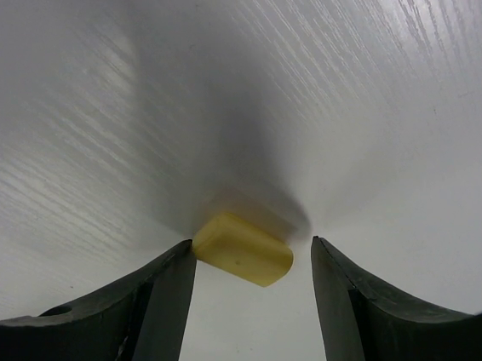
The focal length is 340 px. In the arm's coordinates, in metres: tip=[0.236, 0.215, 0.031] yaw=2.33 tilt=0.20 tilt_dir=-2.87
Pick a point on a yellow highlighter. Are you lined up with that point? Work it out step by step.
Yellow highlighter: pixel (227, 243)
Spot straight below the gripper: (252, 245)
Offset right in the image: about -0.010 m
Offset up in the image: about 0.012 m
Image right, in the arm's axes = (cos(yaw), sin(yaw)) = (cos(2.33), sin(2.33)) = (-0.688, 0.725)
Image up, in the arm's axes = (-sin(yaw), cos(yaw)) = (-0.725, -0.688)
Move = offset right * image right + offset up * image up = -0.010 * (-0.688, 0.725) + 0.012 * (-0.725, -0.688) = (-0.002, -0.016) m
Goal = tip + move = (0.236, 0.215) + (-0.002, -0.016) = (0.234, 0.199) m
Length of the move = sqrt((-0.002)^2 + (-0.016)^2) = 0.016 m
Lined up (within 0.02 m)? 0.016 < 0.02, so yes
